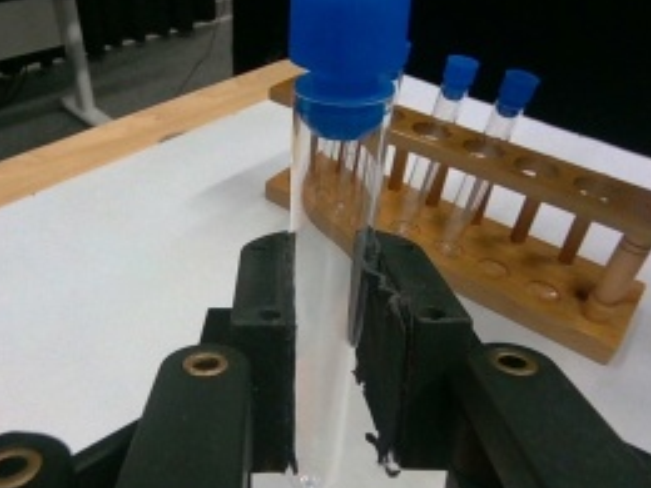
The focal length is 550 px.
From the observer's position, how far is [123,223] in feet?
1.181

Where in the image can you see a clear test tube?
[326, 271]

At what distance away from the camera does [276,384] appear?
0.259 feet

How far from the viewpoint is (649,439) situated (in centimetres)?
26.9

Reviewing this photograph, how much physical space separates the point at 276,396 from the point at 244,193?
33.3 centimetres

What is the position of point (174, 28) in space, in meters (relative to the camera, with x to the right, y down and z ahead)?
(-0.694, -0.983, 2.455)

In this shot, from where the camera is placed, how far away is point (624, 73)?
0.913 m

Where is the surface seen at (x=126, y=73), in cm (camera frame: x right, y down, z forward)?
(-78.3, -66.9, 209.2)

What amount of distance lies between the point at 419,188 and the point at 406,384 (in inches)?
12.86

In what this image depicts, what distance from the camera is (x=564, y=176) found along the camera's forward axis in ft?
0.942

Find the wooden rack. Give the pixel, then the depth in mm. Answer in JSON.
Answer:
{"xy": [492, 228], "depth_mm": 370}

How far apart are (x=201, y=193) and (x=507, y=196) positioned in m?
0.231

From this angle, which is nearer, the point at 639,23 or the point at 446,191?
the point at 446,191

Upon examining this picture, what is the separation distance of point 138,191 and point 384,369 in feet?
1.131

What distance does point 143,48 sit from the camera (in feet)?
7.620

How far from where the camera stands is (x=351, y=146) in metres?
0.072

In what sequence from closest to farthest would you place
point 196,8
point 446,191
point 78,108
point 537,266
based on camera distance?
point 537,266 < point 446,191 < point 78,108 < point 196,8

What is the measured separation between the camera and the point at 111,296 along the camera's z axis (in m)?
0.306

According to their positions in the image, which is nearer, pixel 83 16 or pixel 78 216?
pixel 78 216
